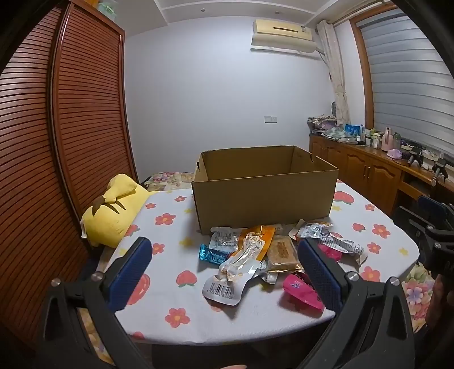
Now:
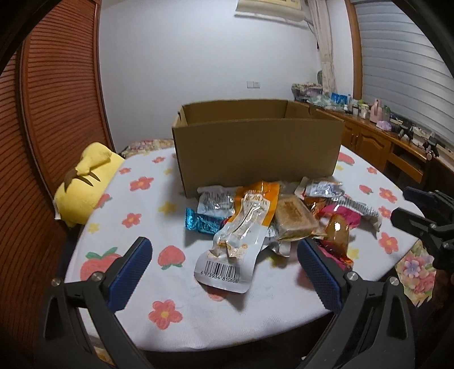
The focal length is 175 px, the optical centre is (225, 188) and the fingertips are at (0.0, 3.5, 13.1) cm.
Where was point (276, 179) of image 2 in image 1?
[276, 222]
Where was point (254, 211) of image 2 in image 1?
[250, 249]
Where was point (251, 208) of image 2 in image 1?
[248, 247]
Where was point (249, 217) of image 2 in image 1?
[246, 253]
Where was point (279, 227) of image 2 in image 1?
[268, 261]
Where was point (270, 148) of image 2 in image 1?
[270, 197]
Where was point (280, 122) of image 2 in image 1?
[280, 177]
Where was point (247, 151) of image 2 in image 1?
[251, 201]
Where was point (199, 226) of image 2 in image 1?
[209, 258]
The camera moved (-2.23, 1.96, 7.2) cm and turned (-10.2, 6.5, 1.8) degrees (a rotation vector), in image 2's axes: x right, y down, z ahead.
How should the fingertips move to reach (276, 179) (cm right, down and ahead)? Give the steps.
Match in image 1: (276, 222)
Lens distortion: small
Without the rotation = (276, 222) rotated by (10.2, -6.5, -1.8) degrees = (255, 189)
Disparity in x = 255 − 276 = -21 px
Pixels from centre = 255 − 225 = 30 px
Depth = (focal length × move right − pixels from centre × move ahead) / disparity = (175 × (-2.23) − 30 × 7.2) / (-21) = (-390.25 − 216) / (-21) = -606.25 / (-21) = 28.9 cm
Right of the camera ≈ 8.7 cm
Down from the camera ≈ -1.5 cm
From the fingertips = (right, down, depth) − fingertips = (8.7, -1.5, 28.9) − (0.0, 3.5, 13.1) = (8.7, -5.0, 15.8) cm
Is that point where the fingertips would close? no
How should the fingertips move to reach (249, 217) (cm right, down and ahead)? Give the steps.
Match in image 1: (246, 253)
Lens distortion: too large to triangulate
Estimated depth ≈ 20.2 cm
Right of the camera = (x − centre x) × depth / focal length = (249 − 225) × 20.2 / 175 = 2.8 cm
Down from the camera = (y − centre y) × depth / focal length = (217 − 188) × 20.2 / 175 = 3.3 cm
From the fingertips = (right, down, depth) − fingertips = (2.8, 3.3, 20.2) − (0.0, 3.5, 13.1) = (2.8, -0.2, 7.1) cm
Is that point where the fingertips would close? no
